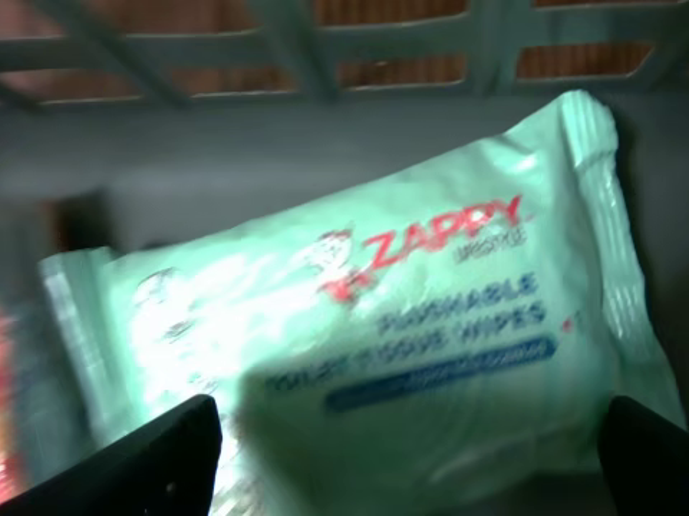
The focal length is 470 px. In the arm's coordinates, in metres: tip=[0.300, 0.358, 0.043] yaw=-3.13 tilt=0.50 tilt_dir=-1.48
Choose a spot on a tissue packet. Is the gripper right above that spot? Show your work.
Tissue packet: at (406, 327)
Spot straight below the gripper: (401, 417)
Gap right in the image ≈ 0.001 m
Gap up in the image ≈ 0.019 m
Image right, in the arm's axes = (cos(yaw), sin(yaw)) = (cos(-3.13), sin(-3.13)) = (-1.000, -0.012)
Image up, in the arm's axes = (-sin(yaw), cos(yaw)) = (0.012, -1.000)
Move = gap right · image right + gap up · image up = 0.001 · (-1.000, -0.012) + 0.019 · (0.012, -1.000) = (-0.001, -0.019) m
New position = tip + move = (0.300, 0.358) + (-0.001, -0.019) = (0.299, 0.339) m
Distance to move = √((-0.001)² + (-0.019)²) = 0.019 m
Lined up (within 0.02 m)? 0.019 < 0.02, so yes
